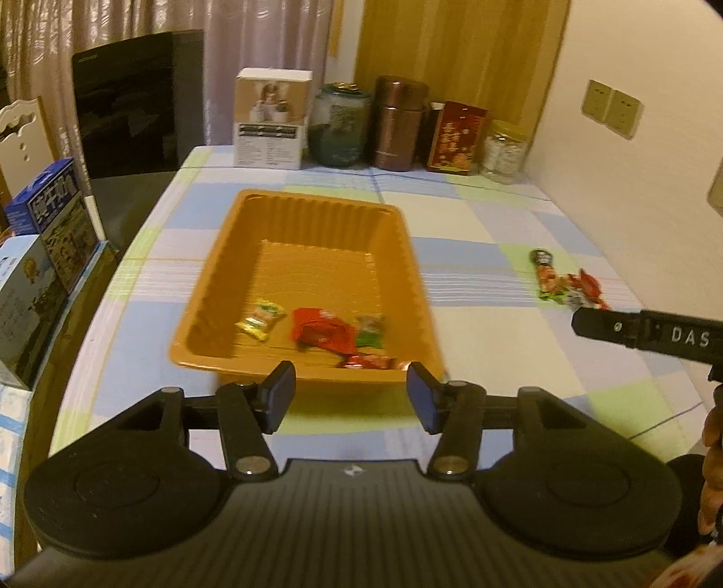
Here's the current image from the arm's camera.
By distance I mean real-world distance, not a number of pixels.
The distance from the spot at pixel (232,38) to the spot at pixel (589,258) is 153.2 centimetres.
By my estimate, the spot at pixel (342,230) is 44.1 centimetres from the camera.
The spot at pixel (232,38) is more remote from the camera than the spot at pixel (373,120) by 47.9 centimetres.
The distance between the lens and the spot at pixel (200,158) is 61.9 centimetres.
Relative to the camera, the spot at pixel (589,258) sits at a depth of 54.5 centimetres.
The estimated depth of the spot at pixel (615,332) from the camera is 14.6 centimetres.
